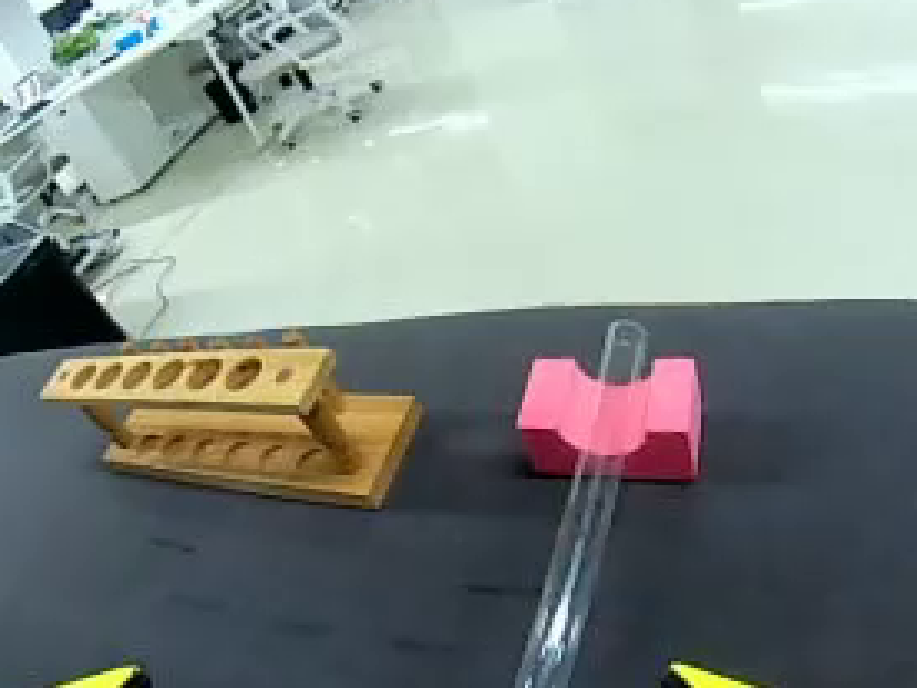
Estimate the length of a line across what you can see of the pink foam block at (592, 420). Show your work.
True size ~ 8.2 cm
Endpoints: (516, 420), (699, 420)
Apparent size = 699 - 516 = 183 px
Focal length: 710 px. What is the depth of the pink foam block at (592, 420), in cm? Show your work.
Distance from the camera = focal length * true size / apparent size = 710 * 8.2 / 183 = 31.8 cm
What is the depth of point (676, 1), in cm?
276.1
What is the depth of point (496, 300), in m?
1.761
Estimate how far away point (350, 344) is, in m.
0.468
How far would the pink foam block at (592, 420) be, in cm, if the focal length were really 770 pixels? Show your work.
Distance from the camera = focal length * true size / apparent size = 770 * 8.2 / 183 = 34.5 cm
